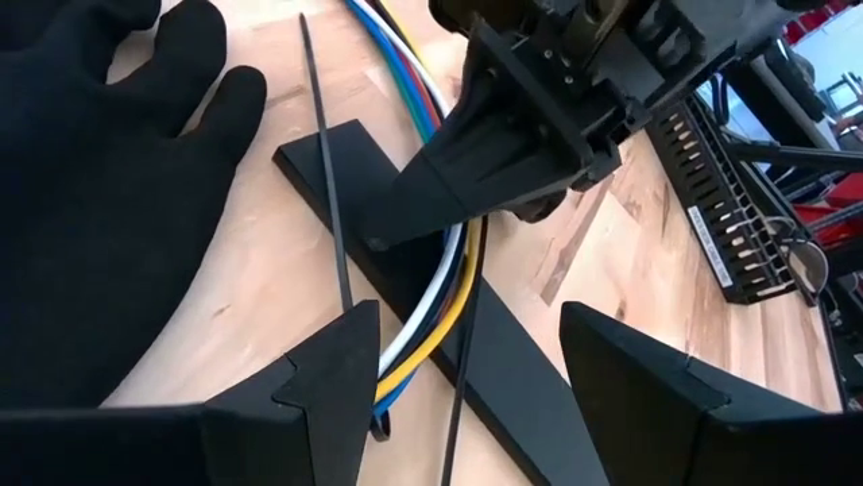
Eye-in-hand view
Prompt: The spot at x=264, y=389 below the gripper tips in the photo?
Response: yes

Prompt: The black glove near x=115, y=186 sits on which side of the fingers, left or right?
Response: left

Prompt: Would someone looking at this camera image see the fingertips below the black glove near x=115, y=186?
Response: yes

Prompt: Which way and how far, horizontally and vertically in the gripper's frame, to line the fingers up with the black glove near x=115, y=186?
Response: 106 mm to the left, 28 mm up

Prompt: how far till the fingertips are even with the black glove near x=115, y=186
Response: 31 mm

